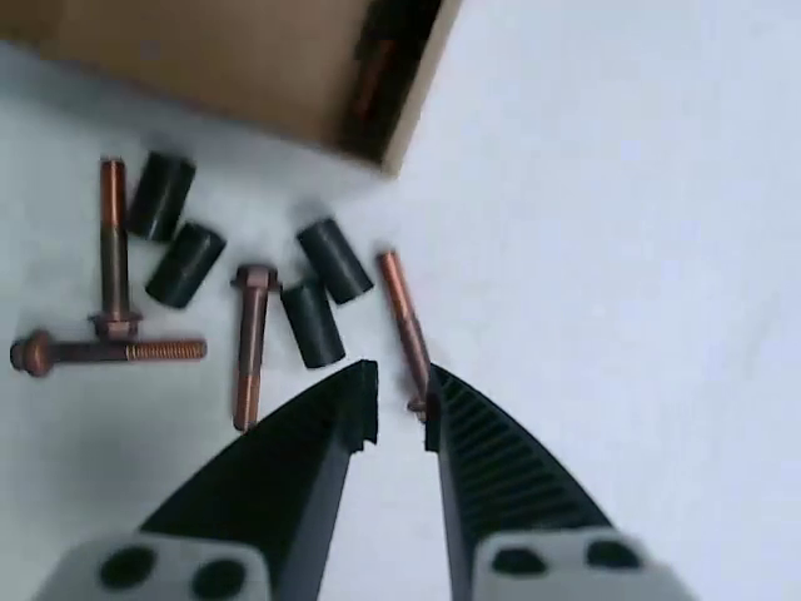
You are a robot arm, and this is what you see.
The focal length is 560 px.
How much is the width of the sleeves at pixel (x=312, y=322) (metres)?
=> 0.017
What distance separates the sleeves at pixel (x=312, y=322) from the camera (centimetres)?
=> 22.0
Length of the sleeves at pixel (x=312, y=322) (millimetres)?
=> 35
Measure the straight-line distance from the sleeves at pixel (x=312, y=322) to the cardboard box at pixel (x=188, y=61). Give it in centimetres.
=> 11.0
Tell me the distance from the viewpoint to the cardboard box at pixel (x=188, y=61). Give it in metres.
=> 0.217
